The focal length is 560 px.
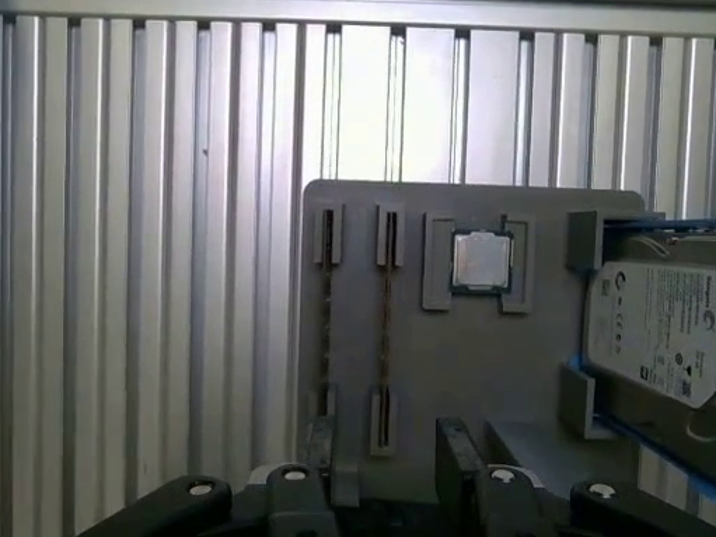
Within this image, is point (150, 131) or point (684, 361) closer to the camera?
point (684, 361)

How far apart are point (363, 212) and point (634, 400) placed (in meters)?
0.175

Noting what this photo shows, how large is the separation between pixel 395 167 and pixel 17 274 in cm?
24.3

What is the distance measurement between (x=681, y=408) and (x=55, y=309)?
344mm

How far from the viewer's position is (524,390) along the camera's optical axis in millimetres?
340

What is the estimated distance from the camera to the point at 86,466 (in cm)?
34.4

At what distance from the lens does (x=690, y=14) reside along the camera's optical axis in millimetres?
337

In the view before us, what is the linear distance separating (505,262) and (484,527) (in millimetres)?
244

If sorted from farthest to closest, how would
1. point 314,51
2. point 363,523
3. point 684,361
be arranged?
point 314,51, point 363,523, point 684,361

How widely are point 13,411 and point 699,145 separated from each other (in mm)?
458

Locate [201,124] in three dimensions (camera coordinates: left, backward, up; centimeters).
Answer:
(9.6, -33.6, 8.9)

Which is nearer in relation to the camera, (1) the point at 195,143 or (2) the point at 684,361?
(2) the point at 684,361

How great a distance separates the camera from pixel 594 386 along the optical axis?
0.317 meters

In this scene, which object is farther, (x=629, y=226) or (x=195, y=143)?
(x=195, y=143)

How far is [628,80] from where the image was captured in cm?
33.7

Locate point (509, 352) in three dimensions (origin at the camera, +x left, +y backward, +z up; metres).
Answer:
(-0.092, -0.338, -0.051)

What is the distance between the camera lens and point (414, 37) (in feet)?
1.097

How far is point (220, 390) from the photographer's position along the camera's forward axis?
0.343 m

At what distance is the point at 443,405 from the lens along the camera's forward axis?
33.9 centimetres

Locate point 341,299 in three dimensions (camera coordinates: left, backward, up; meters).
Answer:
(0.010, -0.334, -0.018)

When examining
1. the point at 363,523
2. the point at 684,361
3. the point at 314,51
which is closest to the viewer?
the point at 684,361

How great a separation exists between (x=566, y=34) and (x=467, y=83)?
6.7cm

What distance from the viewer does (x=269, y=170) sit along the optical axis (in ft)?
1.105
